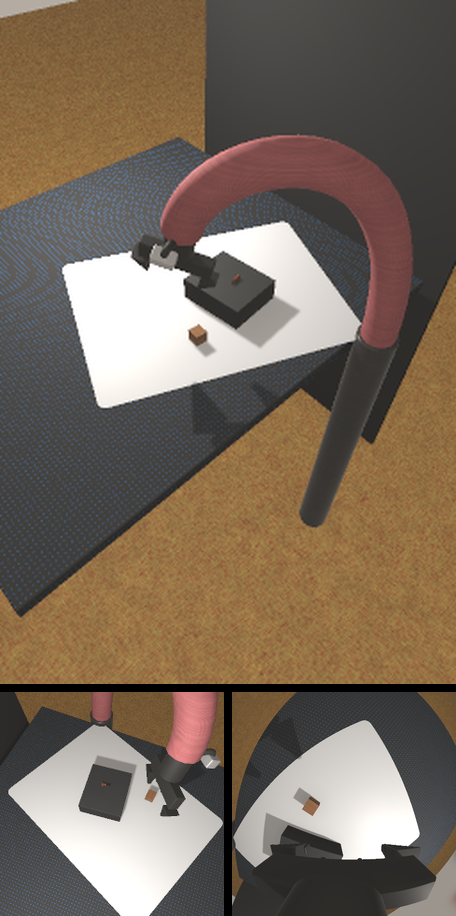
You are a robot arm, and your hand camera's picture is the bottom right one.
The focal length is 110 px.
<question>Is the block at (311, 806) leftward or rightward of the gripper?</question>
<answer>Left.</answer>
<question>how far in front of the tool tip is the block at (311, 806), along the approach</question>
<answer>~0.085 m.</answer>
